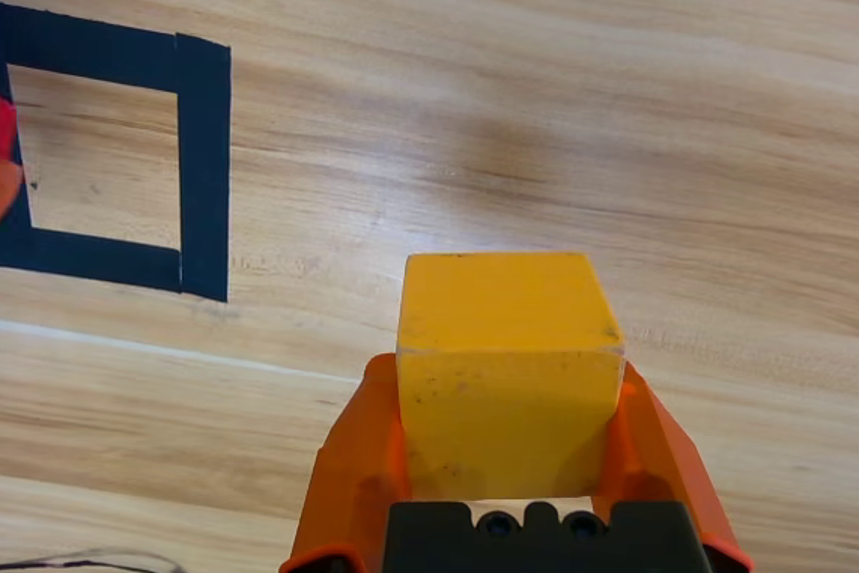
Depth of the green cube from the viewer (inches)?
No green cube in view, so I can't say.

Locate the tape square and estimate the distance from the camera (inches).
(x=205, y=164), 9.1 inches

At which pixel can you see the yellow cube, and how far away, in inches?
(x=504, y=372), 4.2 inches

